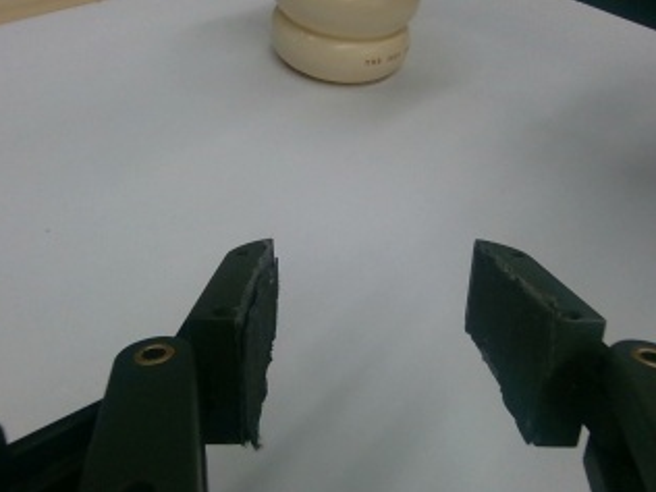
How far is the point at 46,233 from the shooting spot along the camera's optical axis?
0.215m

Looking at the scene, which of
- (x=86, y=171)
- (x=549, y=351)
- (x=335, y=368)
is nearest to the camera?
(x=549, y=351)

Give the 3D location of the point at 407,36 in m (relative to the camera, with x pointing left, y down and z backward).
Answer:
(-0.057, -0.149, -0.320)

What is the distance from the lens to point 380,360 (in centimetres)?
19.2

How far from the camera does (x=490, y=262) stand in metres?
0.092

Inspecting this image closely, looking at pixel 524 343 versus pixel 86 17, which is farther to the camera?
pixel 86 17

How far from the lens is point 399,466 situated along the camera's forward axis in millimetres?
166

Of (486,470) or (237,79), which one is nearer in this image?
(486,470)

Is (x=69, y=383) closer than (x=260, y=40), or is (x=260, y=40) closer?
(x=69, y=383)

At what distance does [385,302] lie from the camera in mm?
211

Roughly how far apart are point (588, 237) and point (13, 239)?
297 millimetres

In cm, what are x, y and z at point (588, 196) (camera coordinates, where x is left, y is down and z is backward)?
(-16.1, -3.1, -27.4)

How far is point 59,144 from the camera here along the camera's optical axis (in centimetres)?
25.3

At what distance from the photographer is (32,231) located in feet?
0.705

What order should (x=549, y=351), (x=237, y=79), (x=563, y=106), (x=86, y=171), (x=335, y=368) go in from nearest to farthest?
(x=549, y=351) < (x=335, y=368) < (x=86, y=171) < (x=237, y=79) < (x=563, y=106)

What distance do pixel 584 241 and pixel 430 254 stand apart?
9.3cm

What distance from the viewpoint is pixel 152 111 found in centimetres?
27.9

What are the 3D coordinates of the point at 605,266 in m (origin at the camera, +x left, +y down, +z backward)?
(-0.150, 0.011, -0.240)

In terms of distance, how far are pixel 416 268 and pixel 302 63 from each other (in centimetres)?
17.2

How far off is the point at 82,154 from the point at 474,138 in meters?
0.239

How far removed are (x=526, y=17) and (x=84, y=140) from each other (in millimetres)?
404

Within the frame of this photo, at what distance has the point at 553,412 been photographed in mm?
75

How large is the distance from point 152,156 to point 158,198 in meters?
0.033
